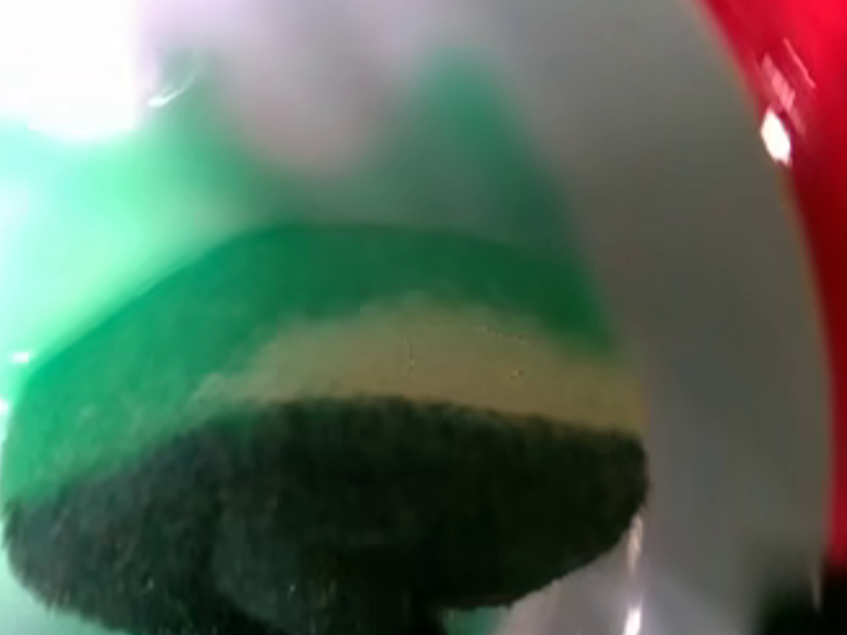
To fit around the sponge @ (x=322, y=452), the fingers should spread 42 millimeters.
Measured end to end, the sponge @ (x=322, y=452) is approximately 66 millimeters.
